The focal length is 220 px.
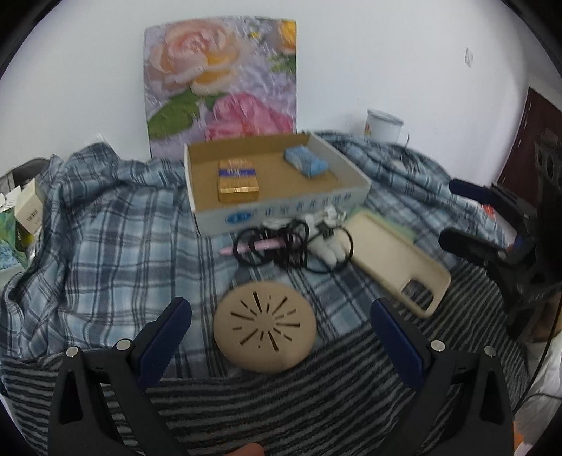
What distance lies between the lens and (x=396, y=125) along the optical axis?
1.406 feet

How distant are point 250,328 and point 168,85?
40.4 centimetres

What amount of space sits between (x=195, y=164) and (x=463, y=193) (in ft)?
1.27

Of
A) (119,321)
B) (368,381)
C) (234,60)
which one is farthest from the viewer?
(234,60)

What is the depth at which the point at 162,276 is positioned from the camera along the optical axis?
0.19 meters

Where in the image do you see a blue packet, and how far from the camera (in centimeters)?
[306,161], 33.4 centimeters

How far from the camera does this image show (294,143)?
15.25 inches

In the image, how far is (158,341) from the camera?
6.8 cm

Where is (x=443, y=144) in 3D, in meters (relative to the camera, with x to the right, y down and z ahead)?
(0.818, -0.463, 0.778)

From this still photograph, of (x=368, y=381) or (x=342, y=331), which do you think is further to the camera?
(x=342, y=331)

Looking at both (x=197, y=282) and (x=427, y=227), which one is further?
(x=427, y=227)

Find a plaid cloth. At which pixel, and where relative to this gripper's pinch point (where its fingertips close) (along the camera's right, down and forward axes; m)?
(105, 225), offset (-0.218, -0.049, 0.074)

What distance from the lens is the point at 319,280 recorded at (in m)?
0.21

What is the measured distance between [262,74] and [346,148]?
0.721ft

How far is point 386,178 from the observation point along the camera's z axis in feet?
1.16

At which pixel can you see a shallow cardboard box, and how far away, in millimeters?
[281,214], 250 millimeters

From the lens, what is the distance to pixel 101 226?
20.0 cm

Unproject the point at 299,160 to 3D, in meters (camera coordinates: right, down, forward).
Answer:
(0.031, -0.127, 0.343)

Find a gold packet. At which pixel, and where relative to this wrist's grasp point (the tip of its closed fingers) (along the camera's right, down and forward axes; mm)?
(237, 181), offset (-57, -109, 148)

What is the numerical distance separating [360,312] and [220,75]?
42.8 centimetres

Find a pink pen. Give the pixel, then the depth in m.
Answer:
[256,246], 0.218 m

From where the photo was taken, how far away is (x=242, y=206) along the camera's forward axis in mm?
219
